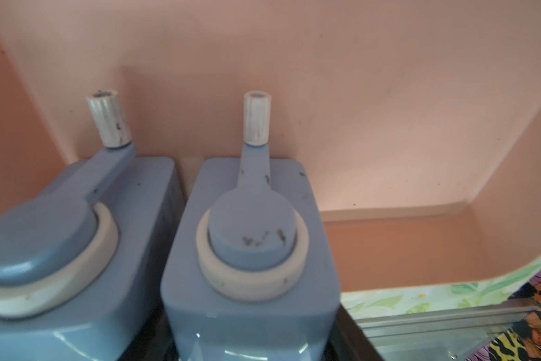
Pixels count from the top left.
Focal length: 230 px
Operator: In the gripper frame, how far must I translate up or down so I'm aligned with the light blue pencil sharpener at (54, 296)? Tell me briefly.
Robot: It's 31 millimetres up.
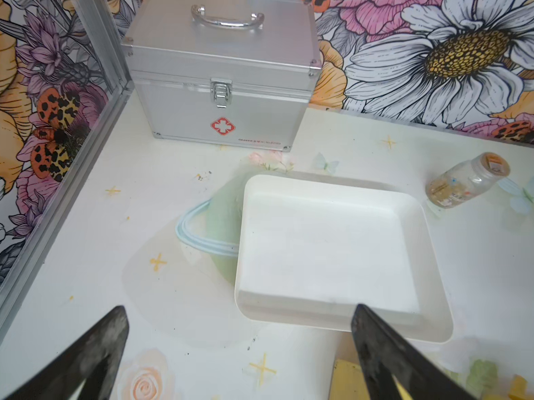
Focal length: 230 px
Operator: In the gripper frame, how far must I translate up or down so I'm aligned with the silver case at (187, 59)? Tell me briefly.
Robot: It's 97 millimetres up.
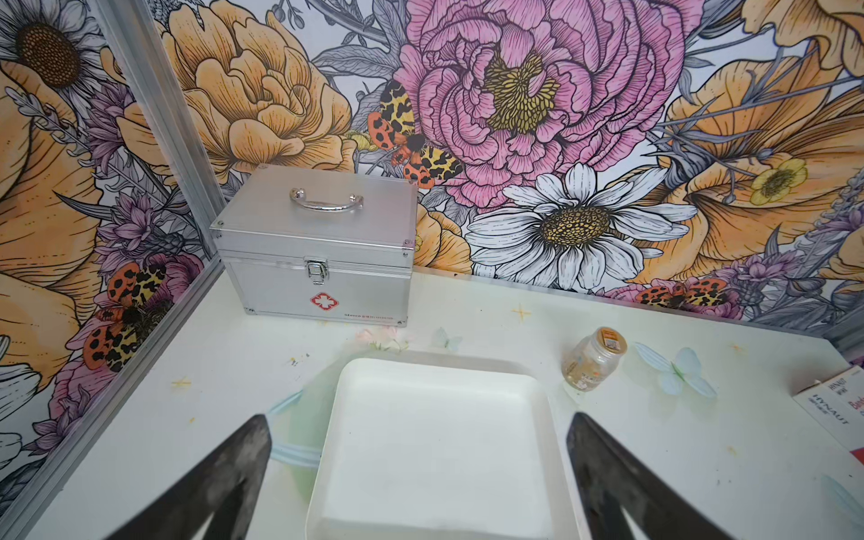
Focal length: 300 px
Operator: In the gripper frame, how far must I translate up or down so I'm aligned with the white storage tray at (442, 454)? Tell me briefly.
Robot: It's 277 millimetres down.
